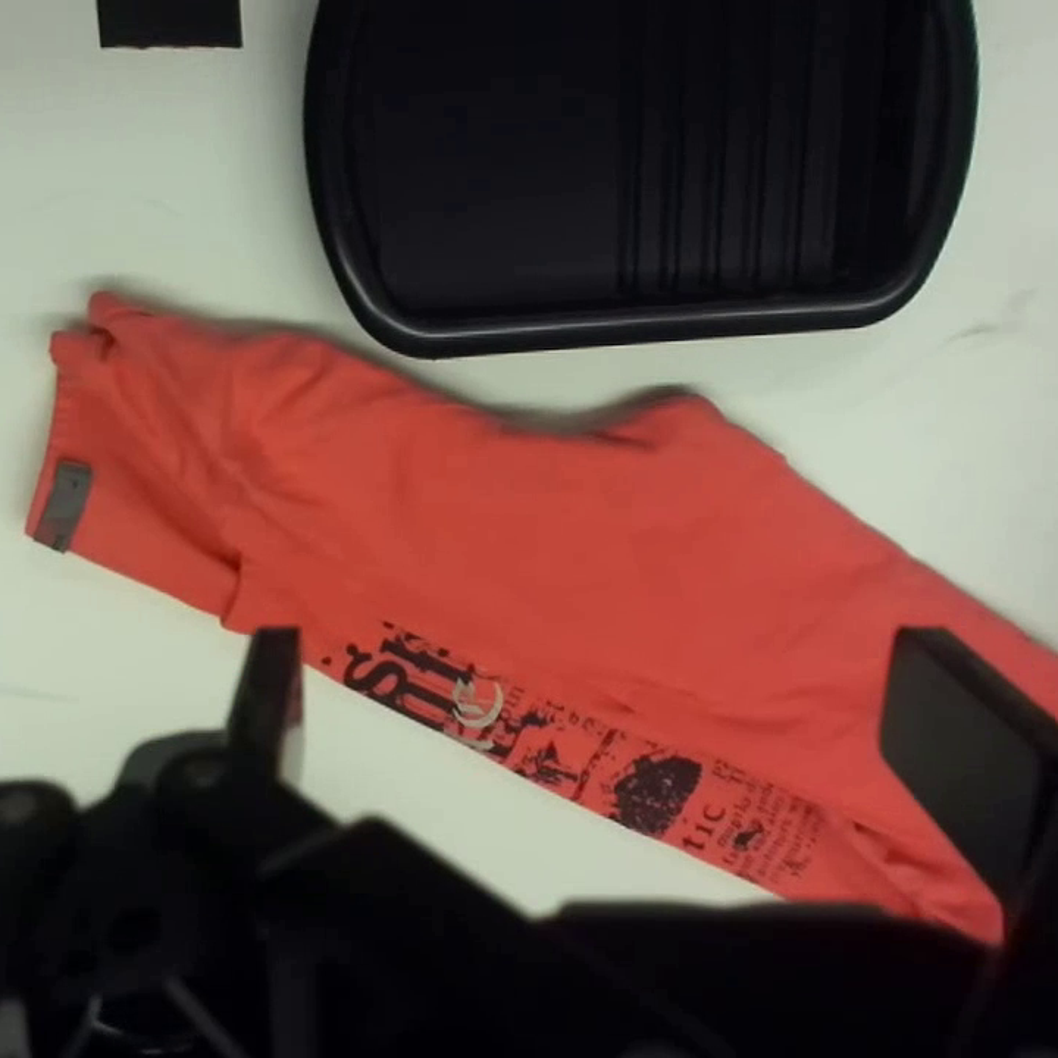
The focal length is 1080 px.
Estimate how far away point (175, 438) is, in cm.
40.2
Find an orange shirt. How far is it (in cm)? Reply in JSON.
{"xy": [598, 597], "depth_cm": 44.1}
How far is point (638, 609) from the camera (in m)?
0.444
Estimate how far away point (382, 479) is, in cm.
42.4
